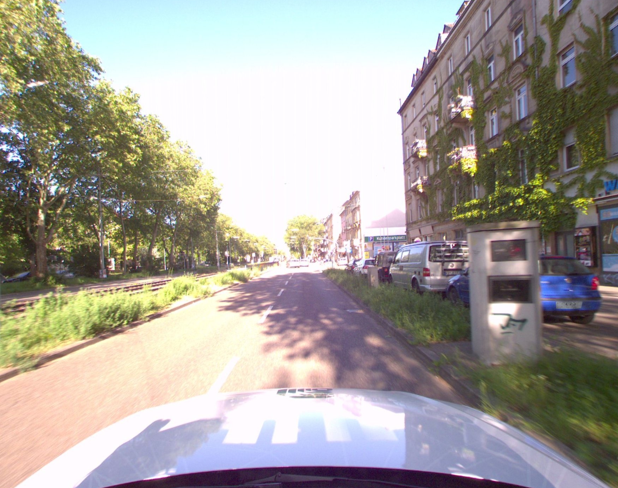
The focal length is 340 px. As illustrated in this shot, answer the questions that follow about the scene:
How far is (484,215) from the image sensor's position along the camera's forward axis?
2250 centimetres

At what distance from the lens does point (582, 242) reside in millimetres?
15205

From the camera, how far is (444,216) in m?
29.1

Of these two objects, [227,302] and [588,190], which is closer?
[227,302]

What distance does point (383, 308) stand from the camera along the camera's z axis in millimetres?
8564

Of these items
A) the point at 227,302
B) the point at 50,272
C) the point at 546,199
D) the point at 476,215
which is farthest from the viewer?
the point at 50,272

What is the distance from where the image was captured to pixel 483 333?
434cm

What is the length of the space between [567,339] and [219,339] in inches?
238

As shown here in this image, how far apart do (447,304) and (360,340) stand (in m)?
2.10

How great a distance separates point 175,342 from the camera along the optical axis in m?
6.25

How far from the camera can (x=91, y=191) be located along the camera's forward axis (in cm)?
3740

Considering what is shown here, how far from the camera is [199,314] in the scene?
9.51 m

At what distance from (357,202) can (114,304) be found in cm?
6414

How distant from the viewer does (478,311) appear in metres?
4.40

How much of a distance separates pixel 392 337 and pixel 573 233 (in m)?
14.2

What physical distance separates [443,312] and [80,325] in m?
7.03

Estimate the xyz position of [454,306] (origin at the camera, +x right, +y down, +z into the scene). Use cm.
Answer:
(255, 109, 606)

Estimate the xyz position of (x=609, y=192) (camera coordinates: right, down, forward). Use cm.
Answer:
(1192, -200, 1408)

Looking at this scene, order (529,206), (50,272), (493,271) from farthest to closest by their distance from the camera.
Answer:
(50,272)
(529,206)
(493,271)

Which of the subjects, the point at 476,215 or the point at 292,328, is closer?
the point at 292,328

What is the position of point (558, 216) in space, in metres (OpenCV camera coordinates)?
(11.73, -1.25, 16.55)

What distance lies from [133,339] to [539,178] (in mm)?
19276

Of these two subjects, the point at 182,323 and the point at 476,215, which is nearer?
the point at 182,323
